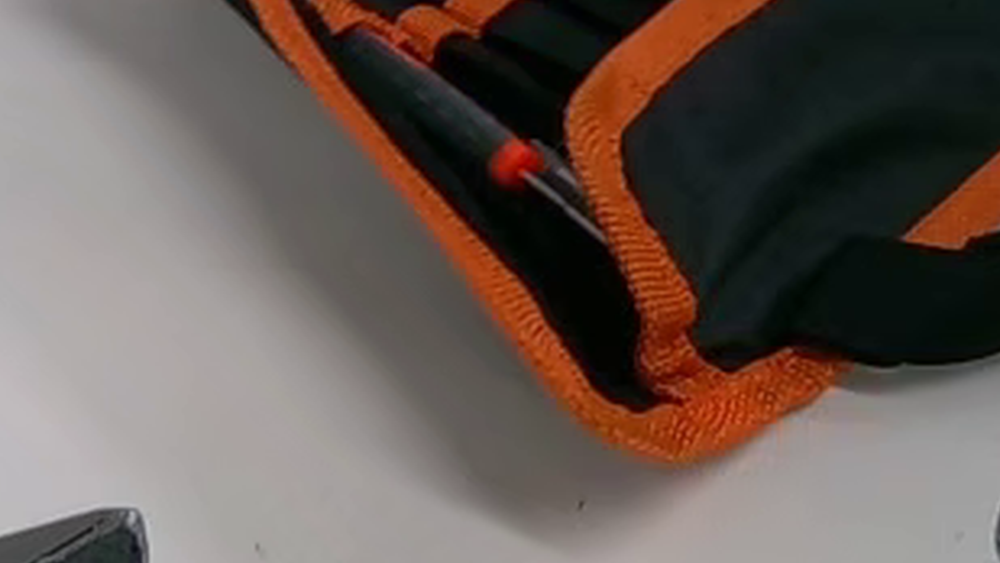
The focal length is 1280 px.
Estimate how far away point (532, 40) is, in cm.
21.8
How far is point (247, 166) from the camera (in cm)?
22.2
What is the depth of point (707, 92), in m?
0.198
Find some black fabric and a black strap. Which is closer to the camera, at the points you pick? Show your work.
Black fabric: pixel (936, 33), depth ≈ 21.2 cm
Black strap: pixel (888, 302), depth ≈ 18.9 cm
Depths: 18.9 < 21.2
Closer to the camera: black strap
